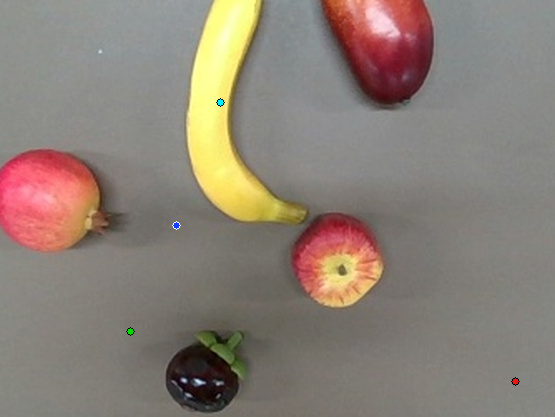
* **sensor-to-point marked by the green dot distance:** 22.0 inches.
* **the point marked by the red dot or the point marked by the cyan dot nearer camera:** The point marked by the cyan dot.
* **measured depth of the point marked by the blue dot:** 21.1 inches.
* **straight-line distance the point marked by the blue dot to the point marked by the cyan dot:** 4.5 inches.
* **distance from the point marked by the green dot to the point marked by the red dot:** 13.5 inches.
